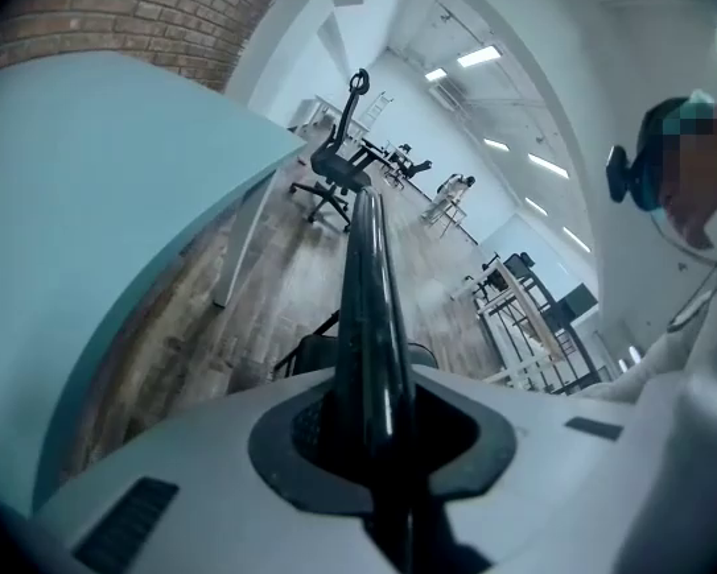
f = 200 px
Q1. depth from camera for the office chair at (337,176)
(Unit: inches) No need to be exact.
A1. 56 inches

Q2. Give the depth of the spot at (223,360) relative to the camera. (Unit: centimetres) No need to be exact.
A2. 71 centimetres

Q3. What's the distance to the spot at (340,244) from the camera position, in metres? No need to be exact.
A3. 1.64 metres

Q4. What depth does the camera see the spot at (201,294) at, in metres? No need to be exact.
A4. 0.79 metres

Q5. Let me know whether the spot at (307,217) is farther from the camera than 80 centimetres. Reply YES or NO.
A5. YES

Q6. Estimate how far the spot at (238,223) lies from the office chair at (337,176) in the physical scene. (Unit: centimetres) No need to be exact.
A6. 113 centimetres

